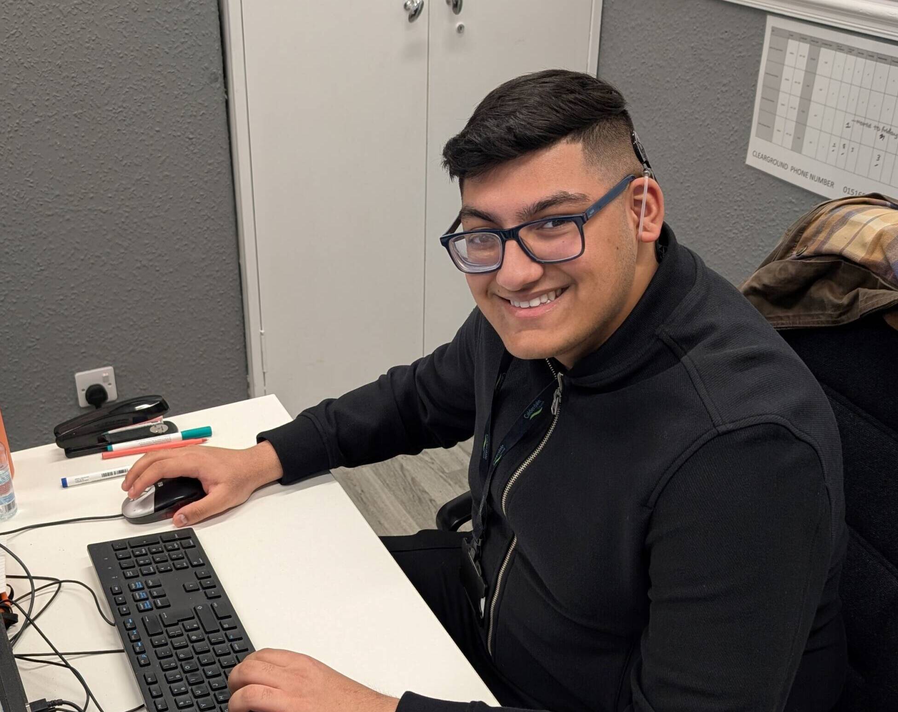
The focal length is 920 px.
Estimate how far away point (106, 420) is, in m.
1.313
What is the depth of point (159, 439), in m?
1.325
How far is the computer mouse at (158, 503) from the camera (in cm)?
117.0
